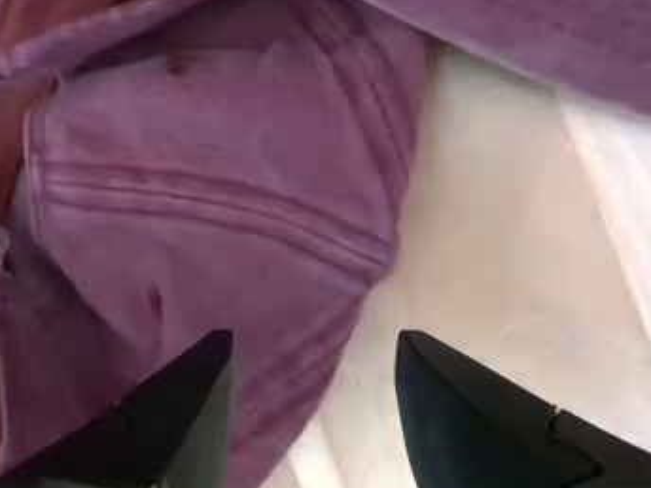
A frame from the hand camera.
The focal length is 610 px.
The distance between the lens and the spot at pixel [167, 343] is 15.3 cm.
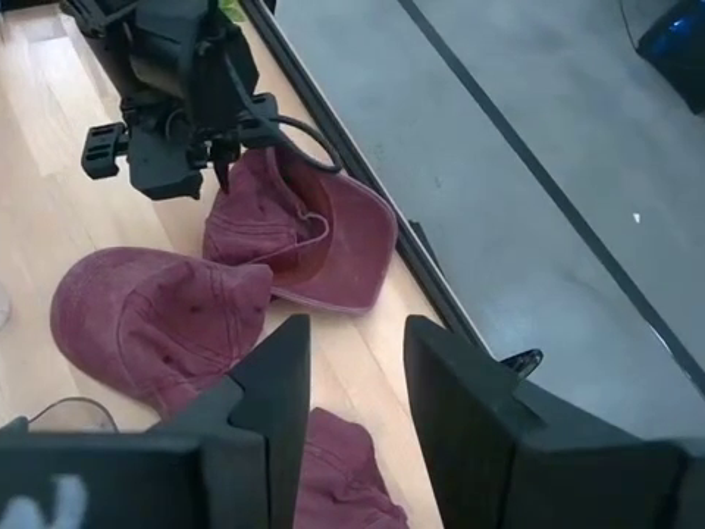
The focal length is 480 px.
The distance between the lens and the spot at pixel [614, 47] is 241.5 cm.
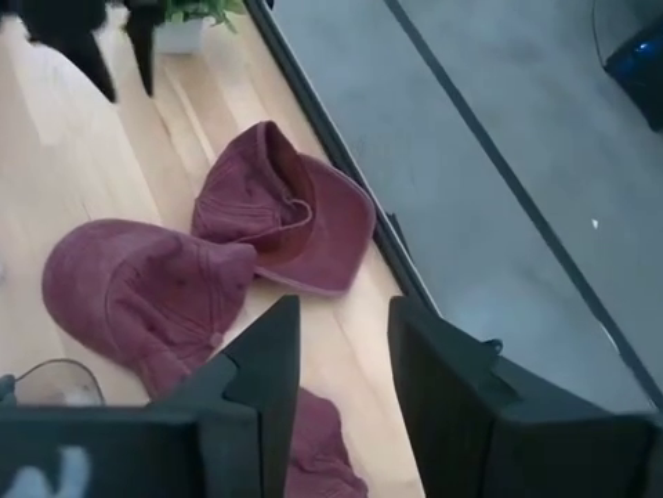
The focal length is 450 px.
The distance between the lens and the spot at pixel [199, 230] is 50.3 cm.
